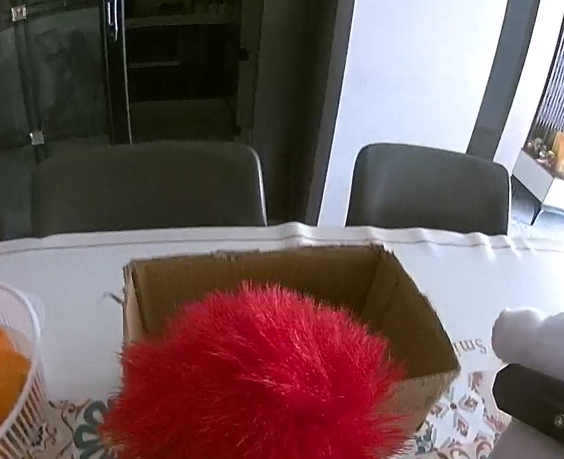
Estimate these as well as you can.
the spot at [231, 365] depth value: 7.0 centimeters
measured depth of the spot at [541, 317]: 13.3 centimeters
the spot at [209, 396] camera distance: 6.7 centimeters
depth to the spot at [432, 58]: 132.5 centimeters
